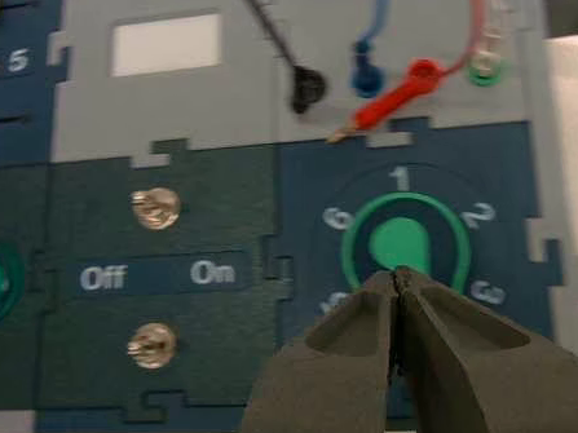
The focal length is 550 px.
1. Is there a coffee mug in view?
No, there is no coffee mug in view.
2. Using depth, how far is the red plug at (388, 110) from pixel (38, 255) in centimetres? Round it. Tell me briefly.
That's roughly 16 cm.
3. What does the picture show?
It shows a gripper over a panel board with metal toggle switches, a numbered green dial and several coloured leads.
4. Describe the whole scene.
A close, slightly blurry view shows a board of interlocking grey, dark green and blue panels. It has two metal toggle switches with an Off/On label between them, a round green dial ringed by numbers, and black, blue and red leads near the top. Dark gripper fingers reach in from the bottom right.
